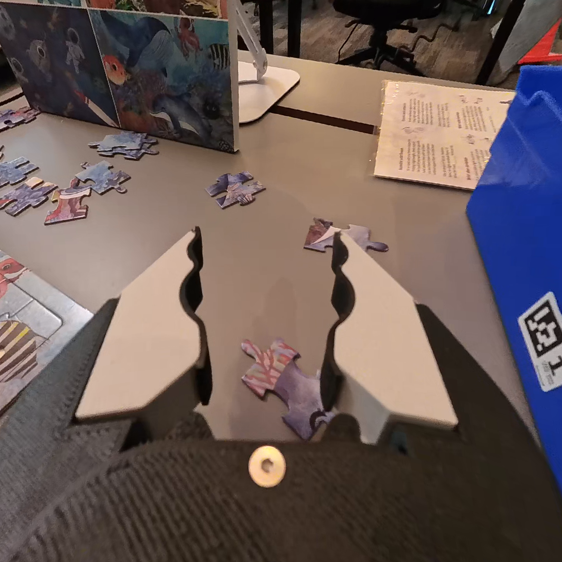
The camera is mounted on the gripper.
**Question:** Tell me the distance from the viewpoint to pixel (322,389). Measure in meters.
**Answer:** 0.170 m from the camera.

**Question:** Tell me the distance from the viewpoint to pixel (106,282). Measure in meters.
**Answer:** 0.214 m from the camera.

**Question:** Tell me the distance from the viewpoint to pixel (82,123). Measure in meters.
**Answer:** 0.345 m from the camera.

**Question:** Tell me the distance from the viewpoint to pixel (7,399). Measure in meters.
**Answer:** 0.168 m from the camera.

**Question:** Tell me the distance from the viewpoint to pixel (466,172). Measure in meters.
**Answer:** 0.279 m from the camera.

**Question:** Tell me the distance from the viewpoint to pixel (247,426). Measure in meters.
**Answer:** 0.163 m from the camera.

